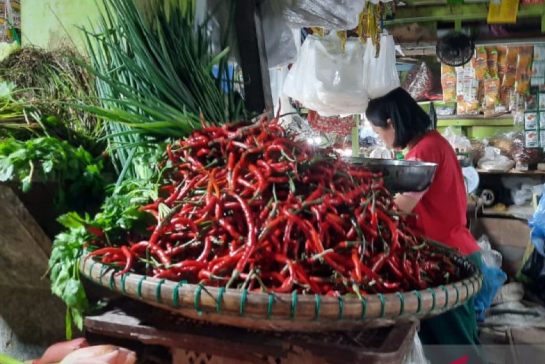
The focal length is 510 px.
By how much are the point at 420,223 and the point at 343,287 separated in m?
1.92

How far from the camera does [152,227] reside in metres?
1.33

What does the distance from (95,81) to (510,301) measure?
4.65m

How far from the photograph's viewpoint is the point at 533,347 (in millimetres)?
3852

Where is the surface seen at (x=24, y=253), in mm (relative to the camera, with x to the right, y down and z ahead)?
(-840, 243, 1735)

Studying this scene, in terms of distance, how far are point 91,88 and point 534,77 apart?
18.1 ft

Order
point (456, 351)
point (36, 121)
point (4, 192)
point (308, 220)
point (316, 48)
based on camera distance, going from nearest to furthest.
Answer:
point (308, 220), point (4, 192), point (36, 121), point (456, 351), point (316, 48)

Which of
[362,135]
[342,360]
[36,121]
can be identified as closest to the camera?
[342,360]

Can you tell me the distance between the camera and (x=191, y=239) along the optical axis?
1259 mm

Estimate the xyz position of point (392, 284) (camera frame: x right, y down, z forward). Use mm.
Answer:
(269, 229, 1128)

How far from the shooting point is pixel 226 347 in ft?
3.70

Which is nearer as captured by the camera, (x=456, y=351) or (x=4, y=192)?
(x=4, y=192)

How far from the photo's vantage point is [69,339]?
1453 mm

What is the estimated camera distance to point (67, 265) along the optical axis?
1.32 meters

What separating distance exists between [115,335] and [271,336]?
41cm

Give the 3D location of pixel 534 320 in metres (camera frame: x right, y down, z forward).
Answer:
(2.38, 1.26, 4.54)

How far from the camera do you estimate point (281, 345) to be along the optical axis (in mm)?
1093

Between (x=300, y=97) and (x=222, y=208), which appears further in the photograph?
(x=300, y=97)

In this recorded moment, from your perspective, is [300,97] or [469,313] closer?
[469,313]

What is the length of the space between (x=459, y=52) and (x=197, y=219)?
14.6ft

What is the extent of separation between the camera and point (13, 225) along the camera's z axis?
162cm

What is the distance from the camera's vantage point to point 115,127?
180 cm

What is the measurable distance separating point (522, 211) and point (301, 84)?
3.81 meters
